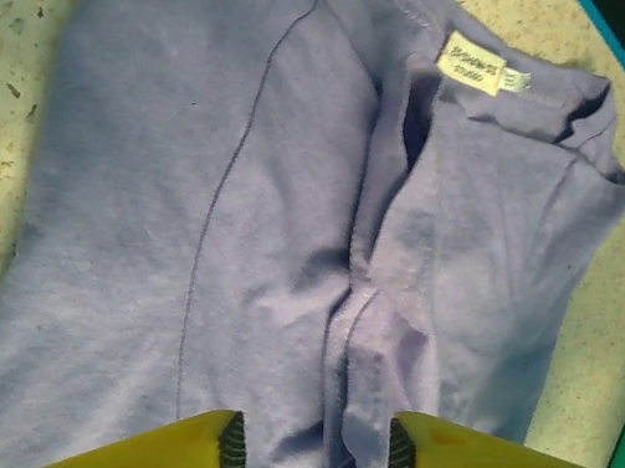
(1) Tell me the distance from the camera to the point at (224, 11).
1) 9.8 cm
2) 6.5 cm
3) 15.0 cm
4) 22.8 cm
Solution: 3
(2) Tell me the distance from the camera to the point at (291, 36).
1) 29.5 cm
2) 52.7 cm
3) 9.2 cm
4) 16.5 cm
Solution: 4
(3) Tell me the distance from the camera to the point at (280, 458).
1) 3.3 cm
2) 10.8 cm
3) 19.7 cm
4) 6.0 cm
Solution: 3
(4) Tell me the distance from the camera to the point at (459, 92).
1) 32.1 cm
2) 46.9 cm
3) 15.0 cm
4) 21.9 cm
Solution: 4
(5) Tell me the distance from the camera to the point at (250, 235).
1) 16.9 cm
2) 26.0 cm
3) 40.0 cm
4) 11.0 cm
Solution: 1
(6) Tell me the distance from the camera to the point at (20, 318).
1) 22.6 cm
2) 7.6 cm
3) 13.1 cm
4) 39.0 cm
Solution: 3
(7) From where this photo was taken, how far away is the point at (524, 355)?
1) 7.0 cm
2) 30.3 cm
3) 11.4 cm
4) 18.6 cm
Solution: 2
